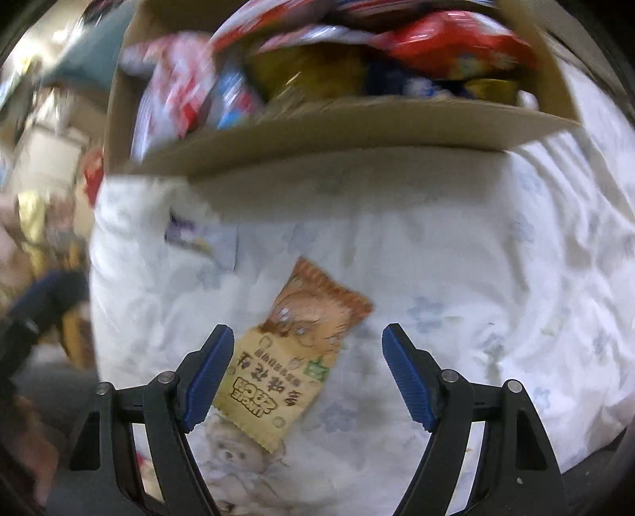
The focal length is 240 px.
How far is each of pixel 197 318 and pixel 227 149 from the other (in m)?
0.12

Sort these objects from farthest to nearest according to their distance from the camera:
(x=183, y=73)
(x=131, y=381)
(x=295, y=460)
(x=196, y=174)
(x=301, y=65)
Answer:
1. (x=131, y=381)
2. (x=196, y=174)
3. (x=295, y=460)
4. (x=301, y=65)
5. (x=183, y=73)

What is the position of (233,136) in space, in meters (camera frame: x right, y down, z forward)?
(-0.032, -0.054, 0.090)

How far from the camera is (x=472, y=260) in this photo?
4.62 inches

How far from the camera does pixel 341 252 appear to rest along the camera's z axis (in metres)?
0.14

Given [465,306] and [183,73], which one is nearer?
[183,73]

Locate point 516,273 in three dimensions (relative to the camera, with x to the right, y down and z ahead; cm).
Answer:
(12.4, 0.6, 10.6)

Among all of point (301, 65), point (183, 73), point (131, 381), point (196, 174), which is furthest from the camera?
point (131, 381)

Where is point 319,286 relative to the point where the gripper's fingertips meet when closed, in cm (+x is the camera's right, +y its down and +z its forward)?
(0.5, -2.4, 0.6)

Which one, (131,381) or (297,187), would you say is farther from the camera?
(131,381)

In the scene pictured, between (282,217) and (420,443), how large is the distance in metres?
0.17

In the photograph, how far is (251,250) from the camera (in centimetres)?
15.8

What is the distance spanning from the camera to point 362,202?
142mm

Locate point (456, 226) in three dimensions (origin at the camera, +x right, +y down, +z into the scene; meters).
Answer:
(0.087, -0.022, 0.123)

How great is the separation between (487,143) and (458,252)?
7.0 centimetres

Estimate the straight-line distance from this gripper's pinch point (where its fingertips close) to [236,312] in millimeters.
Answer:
54

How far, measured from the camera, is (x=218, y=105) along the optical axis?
0.10 m

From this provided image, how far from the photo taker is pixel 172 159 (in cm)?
10.3

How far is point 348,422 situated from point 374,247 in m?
0.11

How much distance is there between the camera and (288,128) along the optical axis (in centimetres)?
9.1

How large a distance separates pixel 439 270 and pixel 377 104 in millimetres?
95

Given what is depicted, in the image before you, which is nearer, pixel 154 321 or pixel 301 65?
pixel 301 65

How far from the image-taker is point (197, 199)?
0.577 feet

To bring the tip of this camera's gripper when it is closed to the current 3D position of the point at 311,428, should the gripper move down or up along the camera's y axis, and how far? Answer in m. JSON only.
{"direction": "down", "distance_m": 0.066}

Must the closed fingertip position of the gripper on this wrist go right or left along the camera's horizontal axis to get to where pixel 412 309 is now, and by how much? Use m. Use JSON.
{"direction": "right", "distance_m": 0.057}

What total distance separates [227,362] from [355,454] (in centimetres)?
10.0

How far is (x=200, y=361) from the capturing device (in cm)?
8.0
